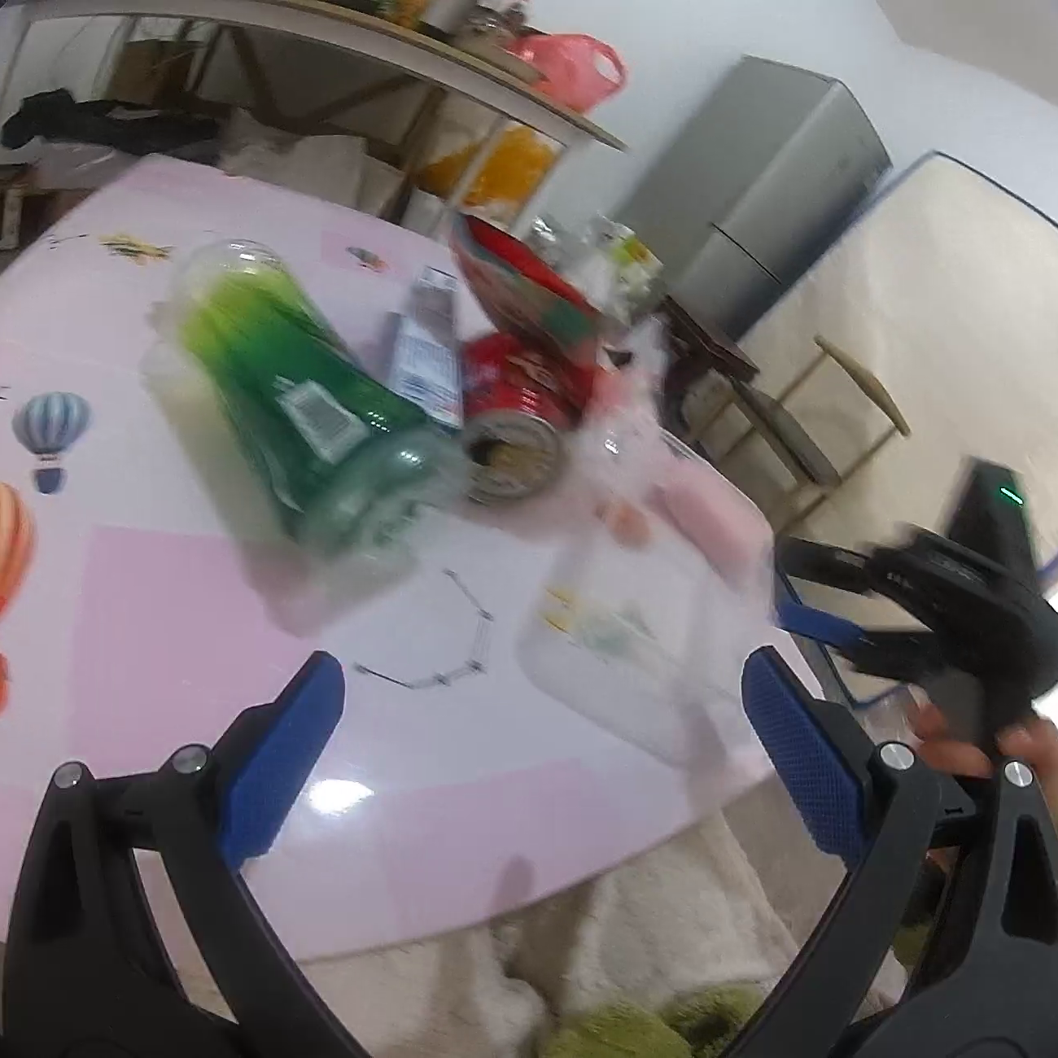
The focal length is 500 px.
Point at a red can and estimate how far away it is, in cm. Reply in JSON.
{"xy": [526, 398], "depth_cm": 23.5}
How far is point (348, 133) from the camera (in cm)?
115.3
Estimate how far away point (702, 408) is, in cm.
193.5
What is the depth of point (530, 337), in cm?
28.1
